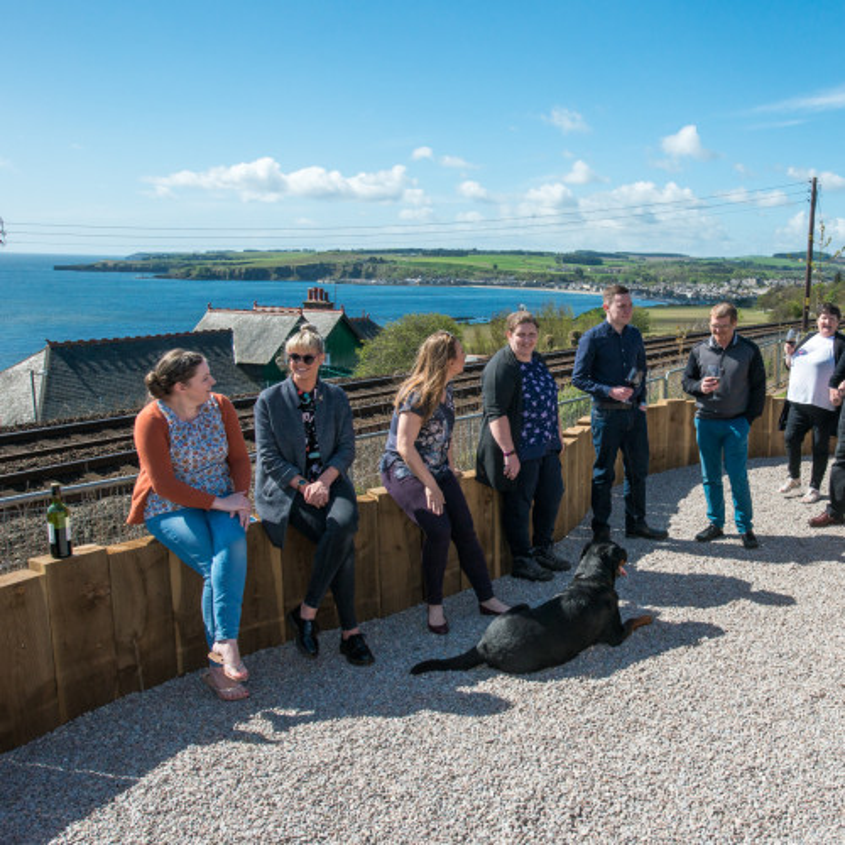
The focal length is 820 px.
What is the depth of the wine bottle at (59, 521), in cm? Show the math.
Opposite edges: (56, 483), (61, 559)
Physical size ~ 33.6 cm
Size in the image = sqrt((61 - 56)**2 + (559 - 483)**2) = 76 px
Depth = focal length * physical size / size in the image = 820 * 33.6 / 76 = 362.5 cm
